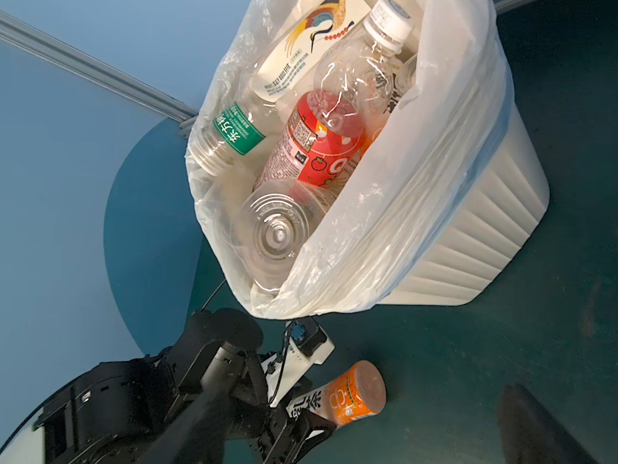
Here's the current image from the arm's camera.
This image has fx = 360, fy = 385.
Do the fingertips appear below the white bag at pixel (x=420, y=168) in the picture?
Yes.
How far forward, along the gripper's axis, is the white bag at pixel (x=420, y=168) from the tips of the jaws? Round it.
5 inches.
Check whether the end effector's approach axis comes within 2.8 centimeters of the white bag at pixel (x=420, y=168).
No.
